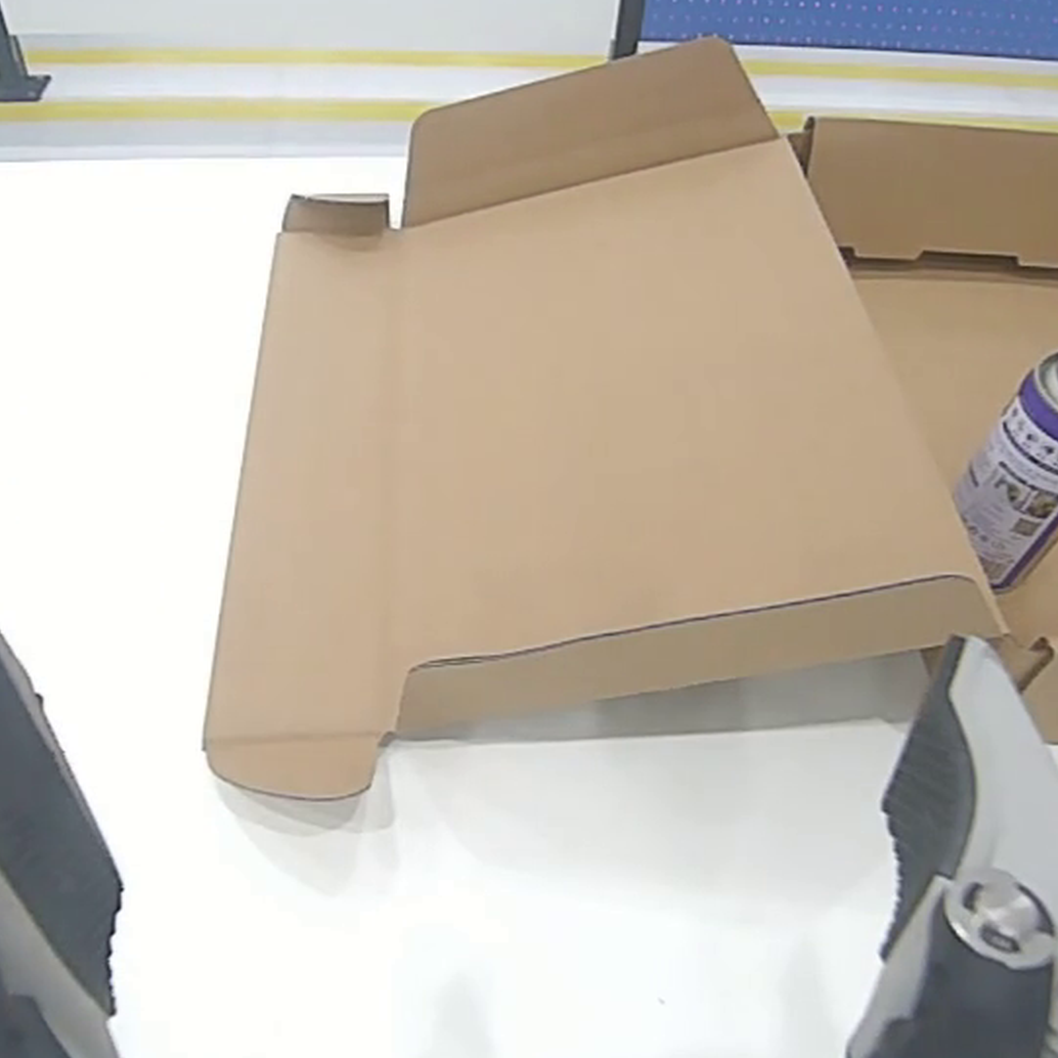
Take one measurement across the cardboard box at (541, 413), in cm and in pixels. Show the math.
Physical size ≈ 26.8 cm
Edges: (239, 489), (871, 331)
Size in the image = √((871 − 239)² + (489 − 331)²) = 651 px
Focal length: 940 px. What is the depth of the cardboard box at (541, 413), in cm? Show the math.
Depth = focal length × physical size / size in the image = 940 × 26.8 / 651 = 38.7 cm
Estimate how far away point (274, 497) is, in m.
0.392
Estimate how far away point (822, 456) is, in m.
0.347
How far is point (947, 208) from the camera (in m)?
0.488
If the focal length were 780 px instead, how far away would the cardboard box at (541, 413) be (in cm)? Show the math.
Depth = focal length × physical size / size in the image = 780 × 26.8 / 651 = 32.1 cm
